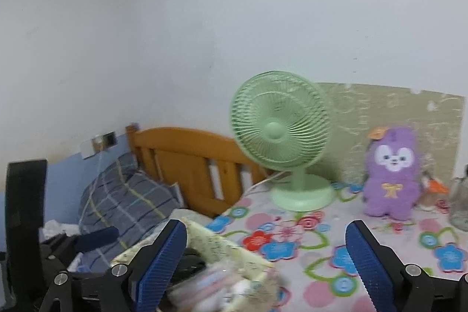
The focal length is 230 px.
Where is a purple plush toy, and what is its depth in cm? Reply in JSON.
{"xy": [391, 187], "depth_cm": 44.8}
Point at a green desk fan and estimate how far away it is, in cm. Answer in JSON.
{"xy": [280, 119], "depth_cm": 42.4}
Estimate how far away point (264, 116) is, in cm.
43.5
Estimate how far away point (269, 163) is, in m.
0.495
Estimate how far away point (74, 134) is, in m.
0.927
